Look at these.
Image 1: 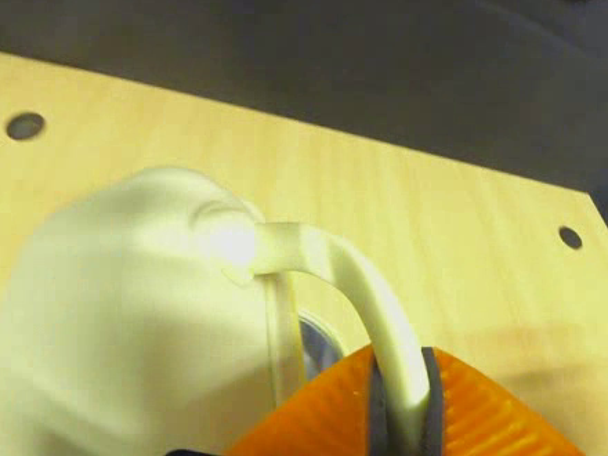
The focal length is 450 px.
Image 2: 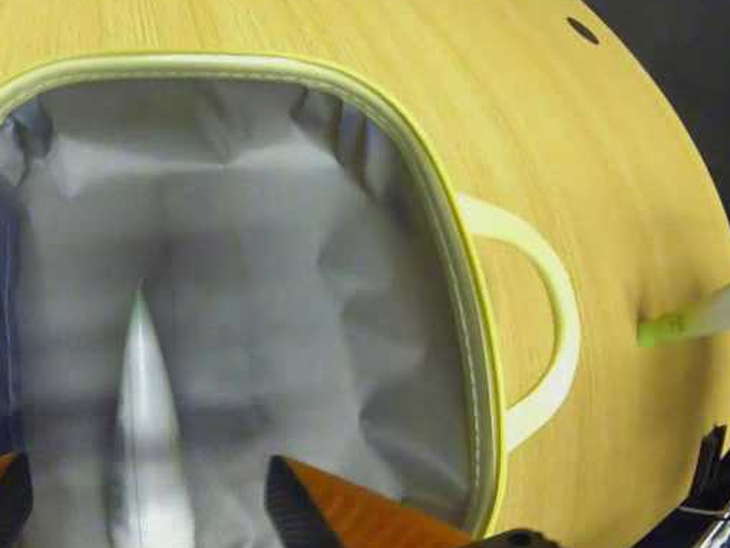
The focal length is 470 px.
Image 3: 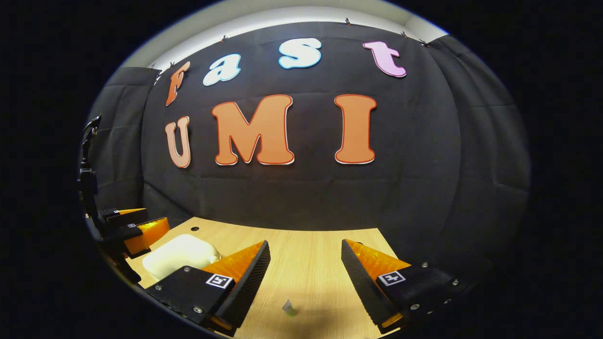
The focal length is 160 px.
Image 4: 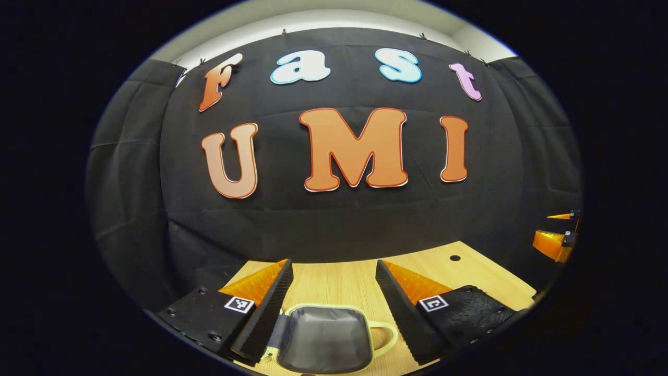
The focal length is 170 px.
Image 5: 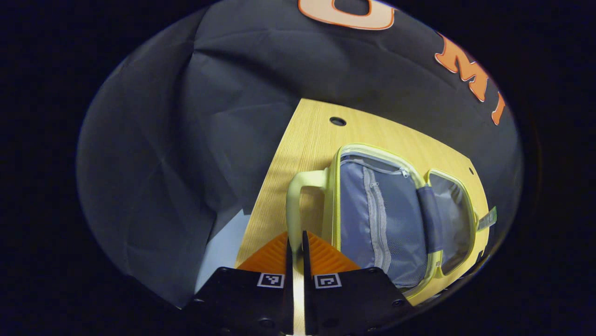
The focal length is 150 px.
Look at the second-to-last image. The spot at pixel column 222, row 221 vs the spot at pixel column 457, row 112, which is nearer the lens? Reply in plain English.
The closer one is the spot at pixel column 457, row 112.
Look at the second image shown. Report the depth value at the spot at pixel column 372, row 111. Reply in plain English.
Depth: 224 millimetres.
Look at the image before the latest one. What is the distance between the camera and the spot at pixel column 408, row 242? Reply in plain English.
I'd say 697 millimetres.
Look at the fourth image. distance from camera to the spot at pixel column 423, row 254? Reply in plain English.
679 millimetres from the camera.
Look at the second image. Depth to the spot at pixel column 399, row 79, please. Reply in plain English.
Somewhere near 338 millimetres.
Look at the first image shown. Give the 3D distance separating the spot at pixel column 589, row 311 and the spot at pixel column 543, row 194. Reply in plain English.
Roughly 226 millimetres in a straight line.
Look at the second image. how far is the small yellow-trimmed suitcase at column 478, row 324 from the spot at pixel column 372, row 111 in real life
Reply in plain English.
Straight line: 125 millimetres.
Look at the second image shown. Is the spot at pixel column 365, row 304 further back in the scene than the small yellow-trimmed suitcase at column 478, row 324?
yes
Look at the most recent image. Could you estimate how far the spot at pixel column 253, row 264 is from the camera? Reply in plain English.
77 millimetres, roughly.
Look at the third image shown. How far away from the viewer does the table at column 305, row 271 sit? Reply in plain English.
430 millimetres, roughly.
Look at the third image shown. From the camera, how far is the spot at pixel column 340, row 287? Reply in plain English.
I'd estimate 337 millimetres.
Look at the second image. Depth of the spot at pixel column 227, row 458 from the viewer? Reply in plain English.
It's roughly 200 millimetres from the lens.
